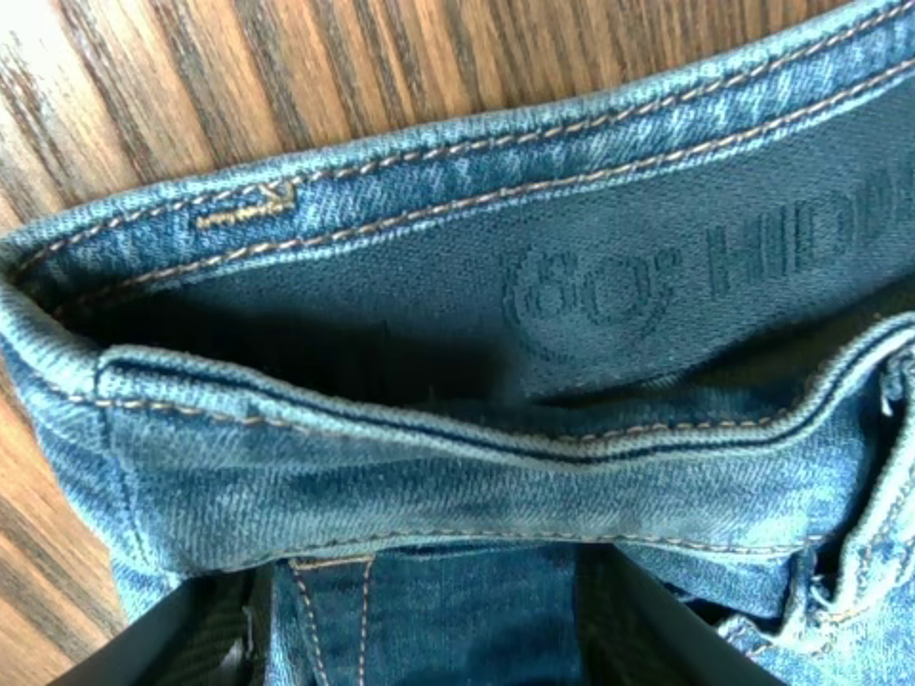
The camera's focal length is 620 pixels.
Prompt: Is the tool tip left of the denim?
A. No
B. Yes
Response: B.

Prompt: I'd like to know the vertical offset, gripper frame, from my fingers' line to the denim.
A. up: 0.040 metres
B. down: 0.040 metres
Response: A.

